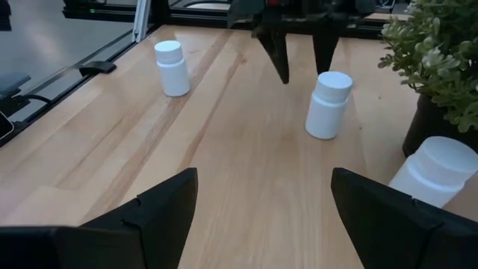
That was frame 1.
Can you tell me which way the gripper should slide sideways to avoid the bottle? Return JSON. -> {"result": "left"}
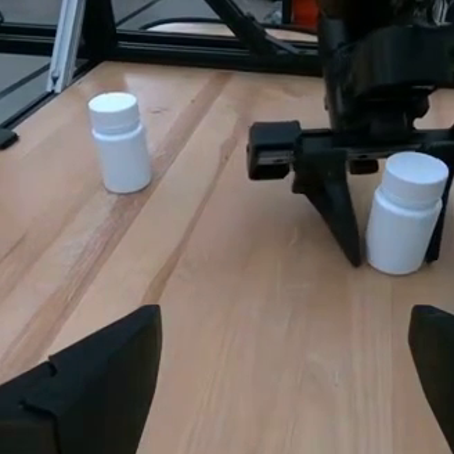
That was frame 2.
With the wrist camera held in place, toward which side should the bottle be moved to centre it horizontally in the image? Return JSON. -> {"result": "left"}
